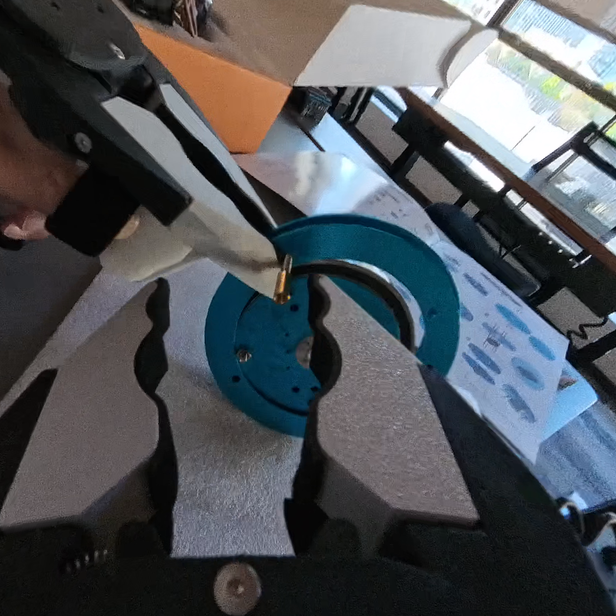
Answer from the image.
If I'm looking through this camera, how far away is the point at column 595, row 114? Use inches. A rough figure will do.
About 124 in.
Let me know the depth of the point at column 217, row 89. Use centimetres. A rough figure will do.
About 37 cm.
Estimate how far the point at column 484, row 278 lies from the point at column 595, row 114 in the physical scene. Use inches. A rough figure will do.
About 132 in.
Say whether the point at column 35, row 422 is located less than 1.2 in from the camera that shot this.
No.
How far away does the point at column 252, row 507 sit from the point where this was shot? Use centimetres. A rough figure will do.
About 18 cm.
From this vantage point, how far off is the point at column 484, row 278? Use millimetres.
About 585 mm.
